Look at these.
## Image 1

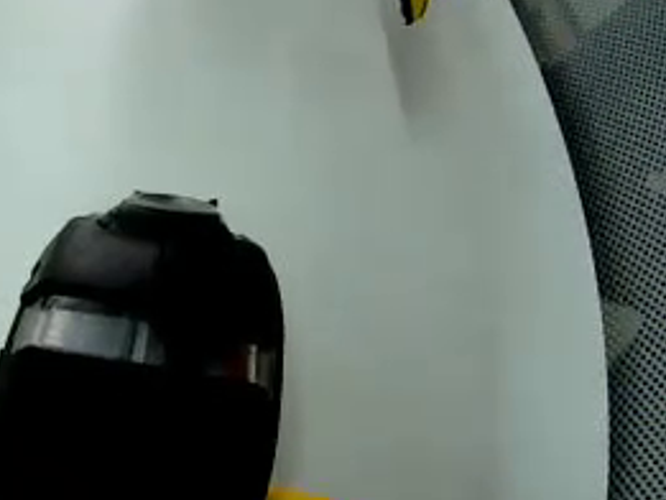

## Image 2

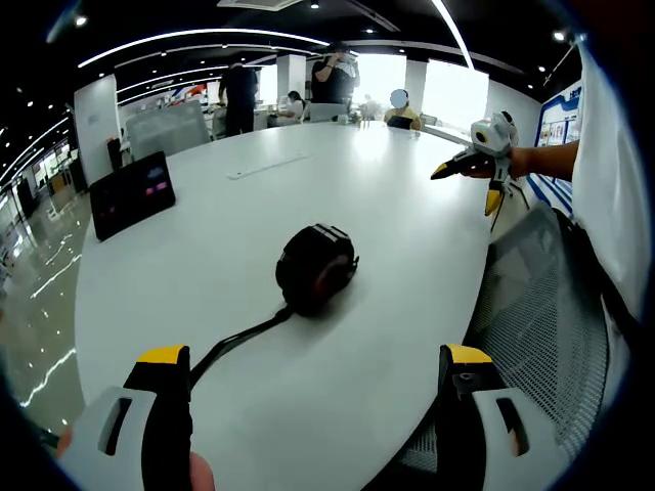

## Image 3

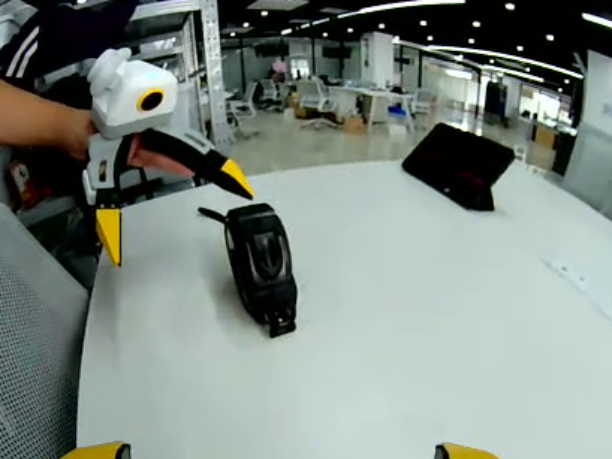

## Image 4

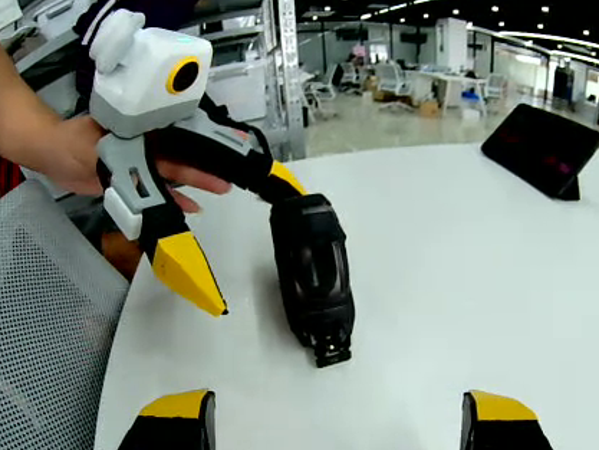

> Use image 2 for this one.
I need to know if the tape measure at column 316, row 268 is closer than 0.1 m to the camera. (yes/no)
no
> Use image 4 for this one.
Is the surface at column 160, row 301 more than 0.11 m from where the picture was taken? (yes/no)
yes
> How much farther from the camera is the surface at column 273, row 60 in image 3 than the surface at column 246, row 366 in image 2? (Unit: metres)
4.825 m
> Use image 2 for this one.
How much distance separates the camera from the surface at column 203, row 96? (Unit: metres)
4.551 m
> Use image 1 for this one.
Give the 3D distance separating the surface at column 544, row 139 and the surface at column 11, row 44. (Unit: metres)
0.252 m
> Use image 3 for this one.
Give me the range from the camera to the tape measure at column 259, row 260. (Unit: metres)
0.244 m
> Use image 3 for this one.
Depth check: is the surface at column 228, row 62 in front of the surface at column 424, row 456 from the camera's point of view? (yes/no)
no
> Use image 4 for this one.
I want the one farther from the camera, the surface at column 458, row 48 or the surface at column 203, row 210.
the surface at column 458, row 48
